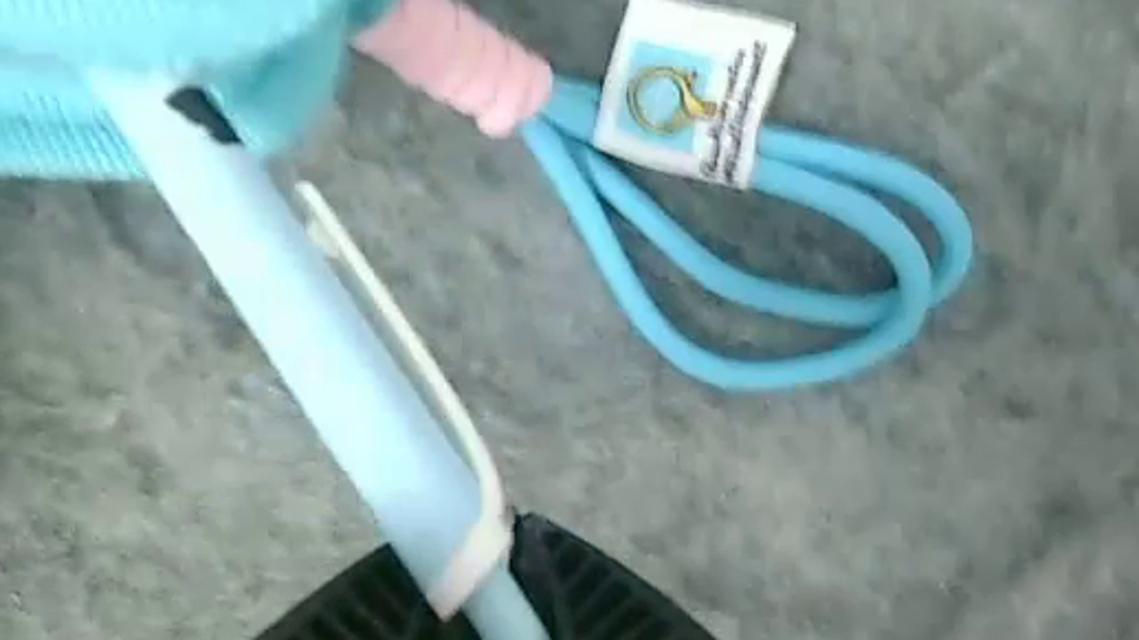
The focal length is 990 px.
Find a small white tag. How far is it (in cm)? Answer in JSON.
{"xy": [693, 69], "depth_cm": 17.9}
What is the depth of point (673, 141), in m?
0.181
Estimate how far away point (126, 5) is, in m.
0.103
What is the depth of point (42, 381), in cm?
19.3
